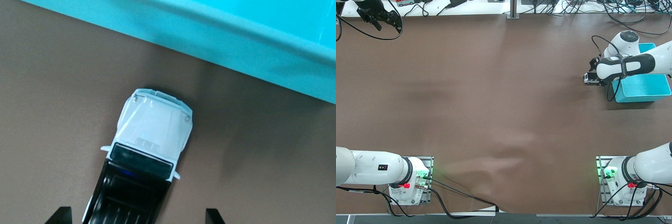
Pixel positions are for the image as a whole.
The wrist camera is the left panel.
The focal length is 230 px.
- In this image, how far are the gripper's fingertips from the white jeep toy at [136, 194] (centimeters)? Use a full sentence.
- The gap between the jaw tips and the white jeep toy at [136, 194] is about 2.0 centimeters.
